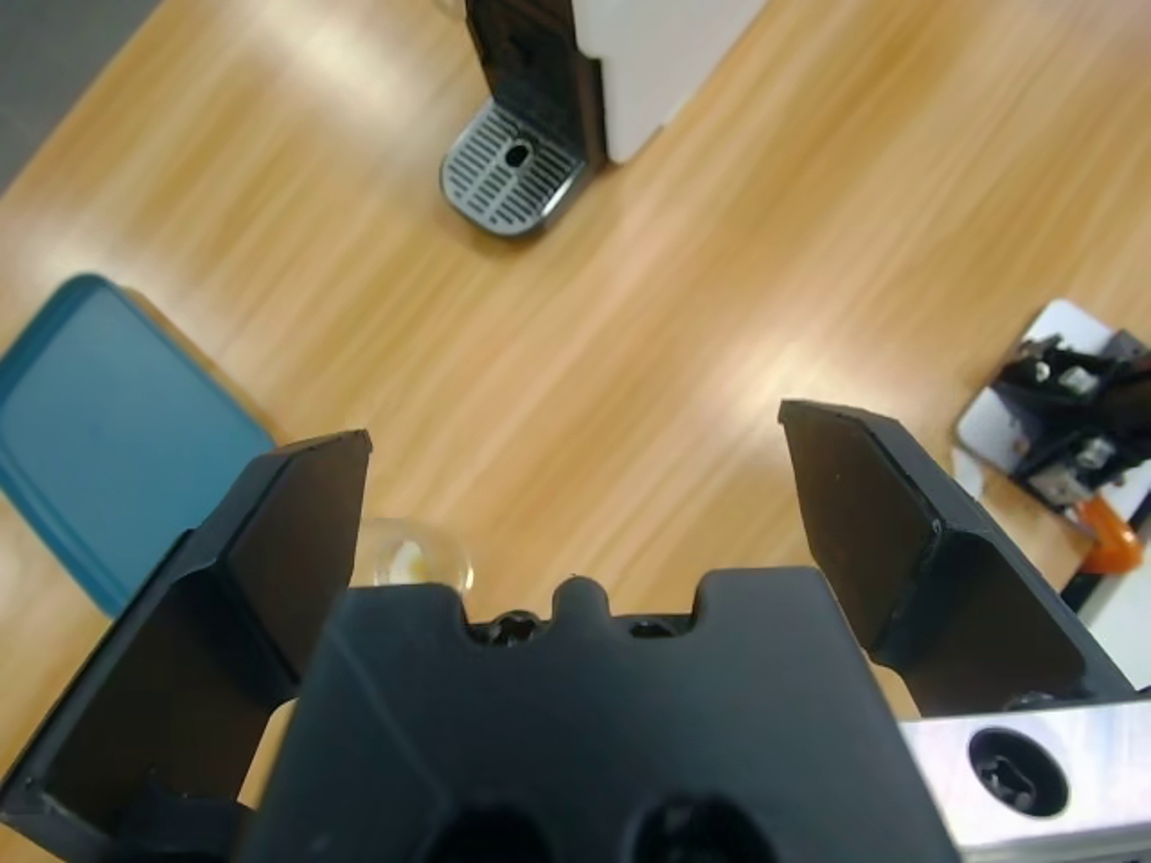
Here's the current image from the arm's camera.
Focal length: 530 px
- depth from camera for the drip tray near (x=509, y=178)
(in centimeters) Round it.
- Roughly 35 centimeters from the viewpoint.
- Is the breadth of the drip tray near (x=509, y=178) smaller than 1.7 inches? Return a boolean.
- False
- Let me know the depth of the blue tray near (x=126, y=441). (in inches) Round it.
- Roughly 15 inches.
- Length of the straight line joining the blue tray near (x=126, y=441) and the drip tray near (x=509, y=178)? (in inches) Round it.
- 13 inches
